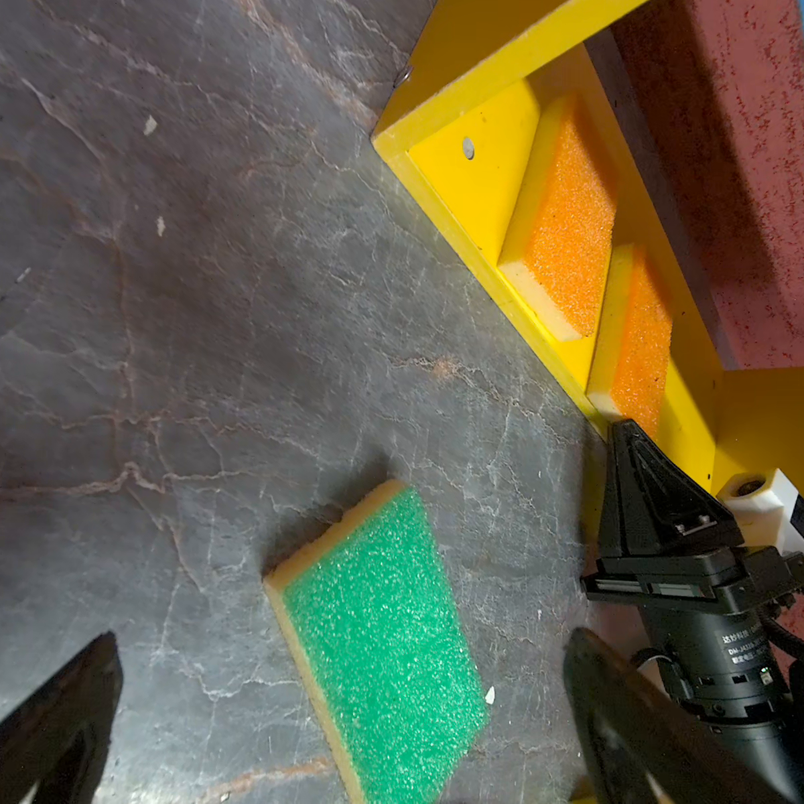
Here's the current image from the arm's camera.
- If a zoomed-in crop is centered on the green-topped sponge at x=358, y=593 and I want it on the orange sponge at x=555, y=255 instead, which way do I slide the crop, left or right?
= right
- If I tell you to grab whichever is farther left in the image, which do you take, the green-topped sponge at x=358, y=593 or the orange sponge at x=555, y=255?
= the green-topped sponge
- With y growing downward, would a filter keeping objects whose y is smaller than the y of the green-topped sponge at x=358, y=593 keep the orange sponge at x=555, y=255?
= yes
